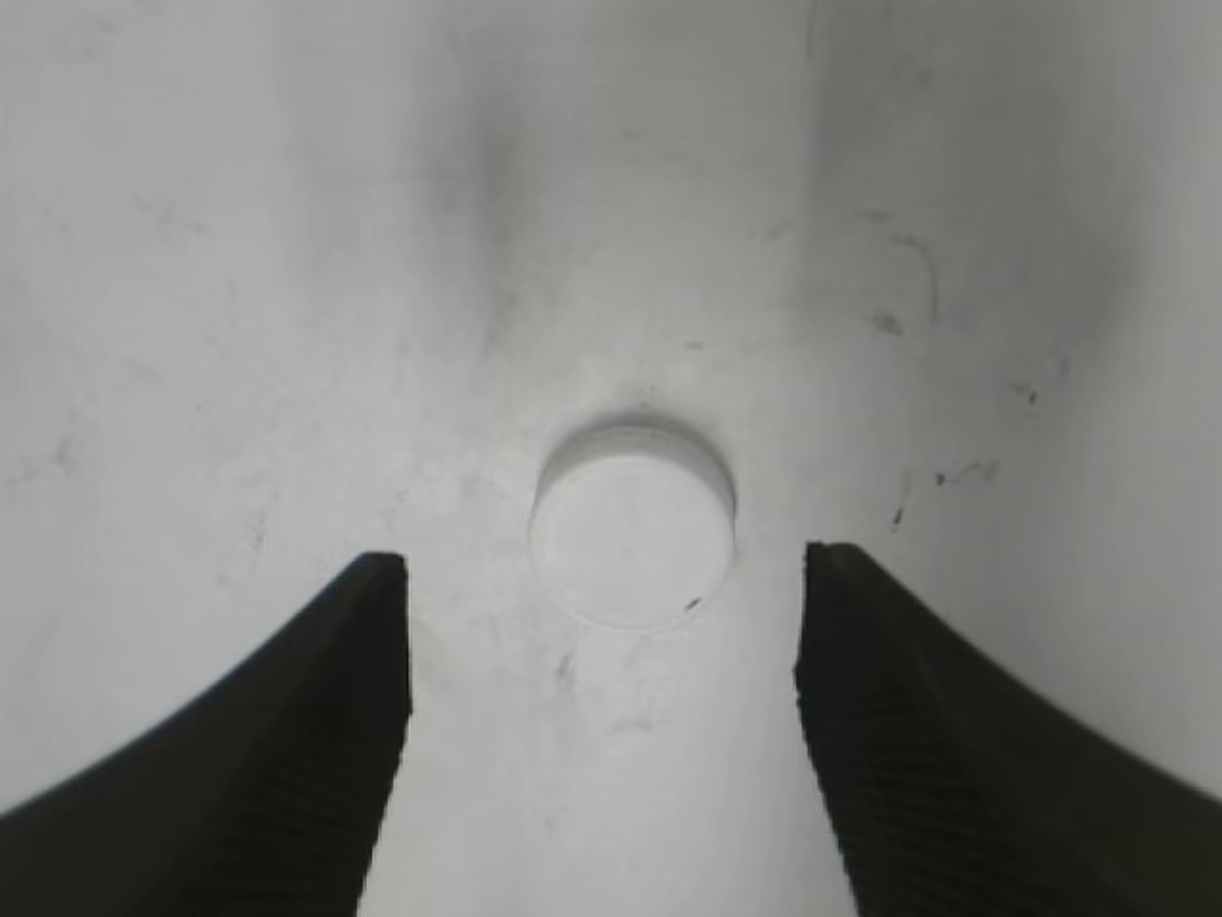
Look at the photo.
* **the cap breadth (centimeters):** 4
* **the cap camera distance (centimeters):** 17
